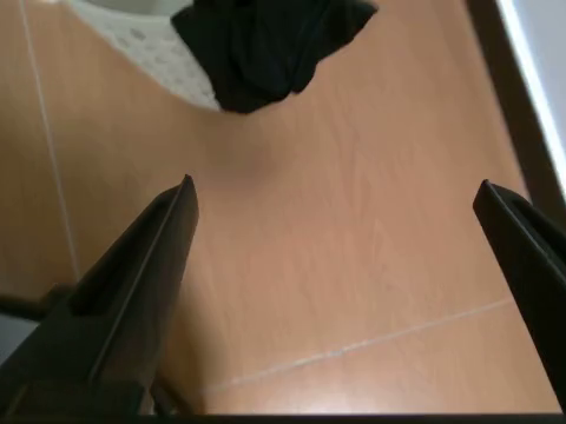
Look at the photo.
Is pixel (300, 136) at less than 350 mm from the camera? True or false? false
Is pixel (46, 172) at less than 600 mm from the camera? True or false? false
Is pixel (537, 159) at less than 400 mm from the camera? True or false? false
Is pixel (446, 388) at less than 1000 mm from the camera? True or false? true
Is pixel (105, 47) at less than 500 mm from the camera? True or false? false
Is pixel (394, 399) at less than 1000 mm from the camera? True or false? true
